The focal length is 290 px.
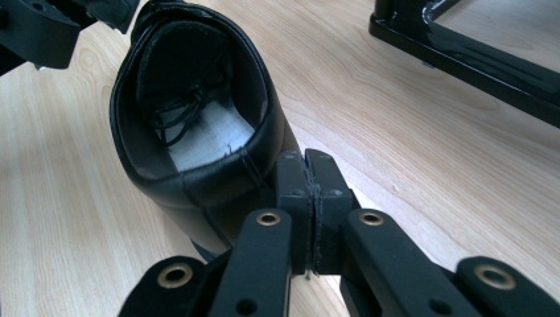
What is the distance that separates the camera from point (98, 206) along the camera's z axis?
0.22m

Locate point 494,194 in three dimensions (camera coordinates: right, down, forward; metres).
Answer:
(0.125, 0.021, 0.166)

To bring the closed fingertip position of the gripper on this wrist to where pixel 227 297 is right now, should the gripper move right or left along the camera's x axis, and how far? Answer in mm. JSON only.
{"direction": "left", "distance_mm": 18}

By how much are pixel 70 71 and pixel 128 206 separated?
0.22 m

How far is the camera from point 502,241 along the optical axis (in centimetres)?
15.3

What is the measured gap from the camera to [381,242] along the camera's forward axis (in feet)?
0.20

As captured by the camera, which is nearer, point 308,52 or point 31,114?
point 308,52

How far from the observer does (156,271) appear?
5.7 cm

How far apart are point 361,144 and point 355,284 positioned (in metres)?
0.14

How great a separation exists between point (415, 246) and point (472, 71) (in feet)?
0.64

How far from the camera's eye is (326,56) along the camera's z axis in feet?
0.84

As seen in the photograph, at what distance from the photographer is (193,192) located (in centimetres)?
10.3

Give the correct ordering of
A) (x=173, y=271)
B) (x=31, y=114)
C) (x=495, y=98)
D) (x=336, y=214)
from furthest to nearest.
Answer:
1. (x=31, y=114)
2. (x=495, y=98)
3. (x=336, y=214)
4. (x=173, y=271)

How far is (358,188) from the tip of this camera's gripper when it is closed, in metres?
0.09

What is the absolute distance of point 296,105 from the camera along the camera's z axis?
233mm

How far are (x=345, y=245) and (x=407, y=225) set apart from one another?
111mm

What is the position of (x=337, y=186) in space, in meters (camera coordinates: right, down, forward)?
(0.017, 0.008, 0.082)

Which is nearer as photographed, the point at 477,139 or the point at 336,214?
the point at 336,214

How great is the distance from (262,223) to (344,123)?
0.525ft

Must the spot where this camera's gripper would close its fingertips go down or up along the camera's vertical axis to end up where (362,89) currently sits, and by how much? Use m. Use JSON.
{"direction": "up", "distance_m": 0.061}

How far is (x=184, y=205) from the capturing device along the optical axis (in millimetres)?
107

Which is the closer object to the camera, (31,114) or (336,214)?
(336,214)

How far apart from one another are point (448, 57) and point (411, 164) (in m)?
0.09

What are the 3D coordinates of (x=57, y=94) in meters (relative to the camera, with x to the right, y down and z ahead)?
(-0.246, -0.071, 0.315)

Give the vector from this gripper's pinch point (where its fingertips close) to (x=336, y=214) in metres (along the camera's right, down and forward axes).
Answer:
(0.007, 0.009, -0.035)

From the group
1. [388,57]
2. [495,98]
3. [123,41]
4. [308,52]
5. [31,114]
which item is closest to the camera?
[495,98]

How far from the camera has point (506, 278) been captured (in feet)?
0.18
